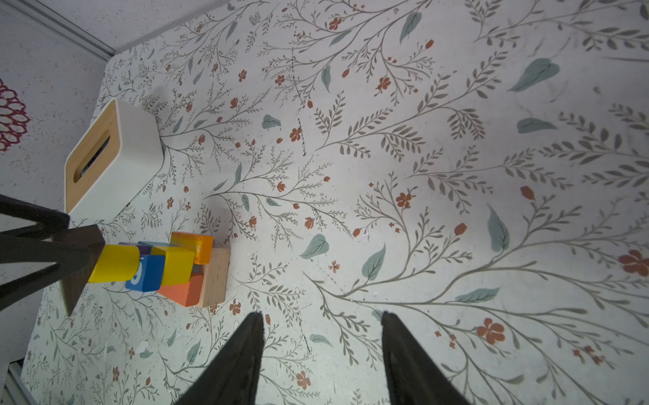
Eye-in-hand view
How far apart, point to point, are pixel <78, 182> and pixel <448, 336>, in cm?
55 cm.
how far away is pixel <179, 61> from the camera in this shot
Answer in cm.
41 cm.
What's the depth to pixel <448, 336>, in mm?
170 mm.
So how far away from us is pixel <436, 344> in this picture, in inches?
7 in.
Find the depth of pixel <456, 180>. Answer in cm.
19 cm.
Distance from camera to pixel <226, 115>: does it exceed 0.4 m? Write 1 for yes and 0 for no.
0
